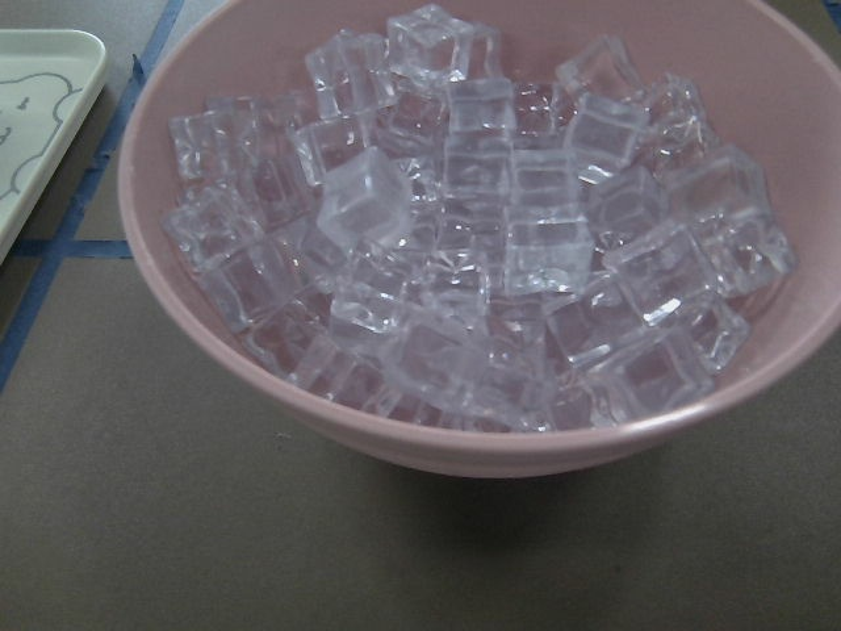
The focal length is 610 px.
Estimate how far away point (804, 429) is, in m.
0.219
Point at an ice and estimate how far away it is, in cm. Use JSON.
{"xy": [365, 200], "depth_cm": 17.2}
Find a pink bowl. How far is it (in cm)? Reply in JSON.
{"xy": [769, 84], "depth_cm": 19.3}
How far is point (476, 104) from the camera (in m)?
0.217
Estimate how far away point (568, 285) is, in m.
0.180
